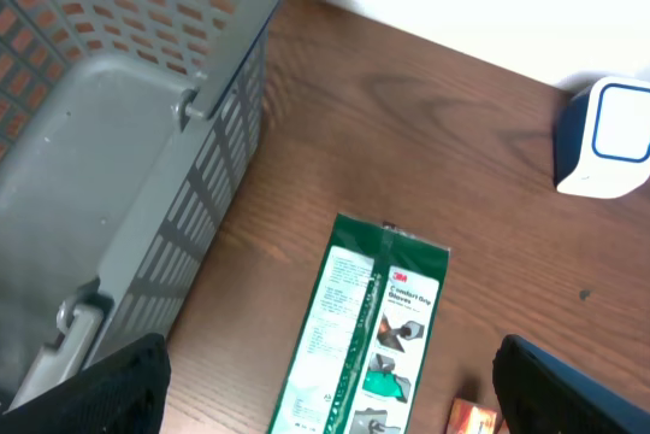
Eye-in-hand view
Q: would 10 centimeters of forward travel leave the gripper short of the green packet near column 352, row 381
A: Yep.
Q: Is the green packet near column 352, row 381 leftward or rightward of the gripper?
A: right
